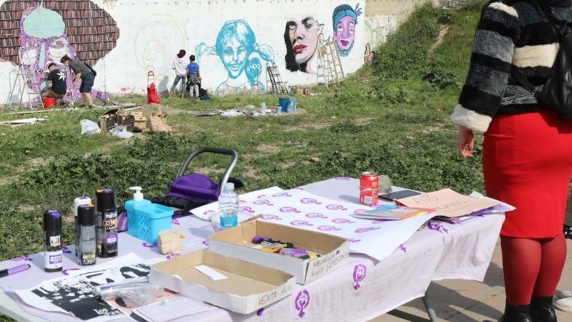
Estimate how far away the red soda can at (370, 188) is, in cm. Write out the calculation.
Edge pixels: (369, 171), (369, 206)
Real size ≈ 20.0 cm
Size in the image = 206 - 171 = 35 px
Focal length ≈ 740 px
Depth = focal length * real size / size in the image = 740 * 20.0 / 35 = 422.9 cm
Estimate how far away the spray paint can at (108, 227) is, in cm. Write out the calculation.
Edge pixels: (105, 188), (108, 257)
Real size ≈ 32.7 cm
Size in the image = sqrt((108 - 105)^2 + (257 - 188)^2) = 69 px
Depth = focal length * real size / size in the image = 740 * 32.7 / 69 = 350.7 cm
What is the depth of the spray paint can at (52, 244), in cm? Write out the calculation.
Edge pixels: (52, 209), (52, 272)
Real size ≈ 28.1 cm
Size in the image = 272 - 209 = 63 px
Depth = focal length * real size / size in the image = 740 * 28.1 / 63 = 330.1 cm
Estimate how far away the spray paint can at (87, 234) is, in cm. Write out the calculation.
Edge pixels: (86, 203), (85, 266)
Real size ≈ 28.2 cm
Size in the image = sqrt((86 - 85)^2 + (266 - 203)^2) = 63 px
Depth = focal length * real size / size in the image = 740 * 28.2 / 63 = 331.2 cm
